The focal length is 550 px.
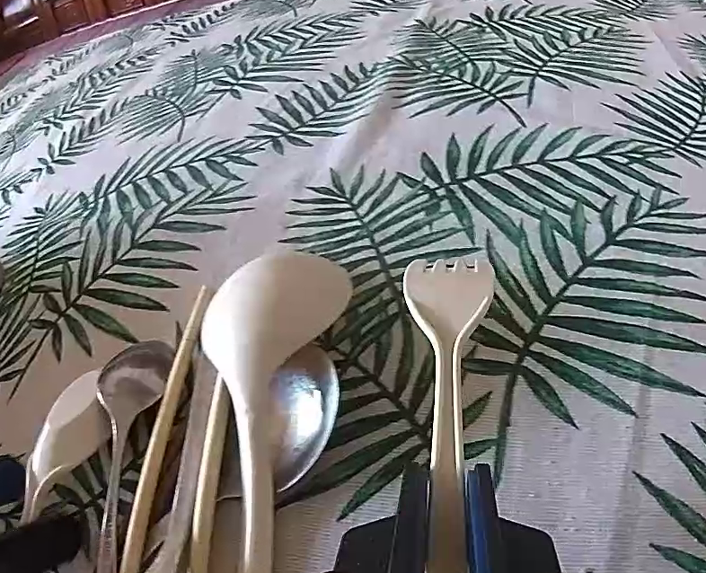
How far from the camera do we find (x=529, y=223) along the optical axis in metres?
0.208

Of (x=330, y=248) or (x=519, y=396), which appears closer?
(x=519, y=396)

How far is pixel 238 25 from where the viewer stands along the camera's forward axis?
483 mm

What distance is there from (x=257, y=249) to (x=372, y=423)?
0.101 meters

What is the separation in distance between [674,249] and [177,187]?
0.243 metres

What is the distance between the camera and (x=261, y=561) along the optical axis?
13.8cm

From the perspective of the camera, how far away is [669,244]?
0.186 meters

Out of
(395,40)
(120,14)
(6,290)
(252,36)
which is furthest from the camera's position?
(120,14)

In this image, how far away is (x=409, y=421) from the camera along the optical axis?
0.529ft

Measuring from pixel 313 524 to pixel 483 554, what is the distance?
7.6 centimetres

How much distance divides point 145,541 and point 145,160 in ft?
0.786

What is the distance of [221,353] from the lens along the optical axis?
17.0 cm

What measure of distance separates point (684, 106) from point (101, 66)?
54.6 cm

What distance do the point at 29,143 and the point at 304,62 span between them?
264 mm

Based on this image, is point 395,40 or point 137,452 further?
point 395,40

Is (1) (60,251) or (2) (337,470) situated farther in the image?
(1) (60,251)

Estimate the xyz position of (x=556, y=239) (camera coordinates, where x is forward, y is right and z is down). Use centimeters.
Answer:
(20.0, 7.6, -1.9)

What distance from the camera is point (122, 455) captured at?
6.88 inches

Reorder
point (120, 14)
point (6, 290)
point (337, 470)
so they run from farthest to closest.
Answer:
point (120, 14) → point (6, 290) → point (337, 470)

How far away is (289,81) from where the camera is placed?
0.350m

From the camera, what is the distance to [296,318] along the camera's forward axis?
168 millimetres

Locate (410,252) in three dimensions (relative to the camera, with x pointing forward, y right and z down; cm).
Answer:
(21.2, 2.2, -1.3)

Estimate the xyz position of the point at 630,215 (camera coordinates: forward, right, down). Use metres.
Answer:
(0.202, 0.110, -0.031)
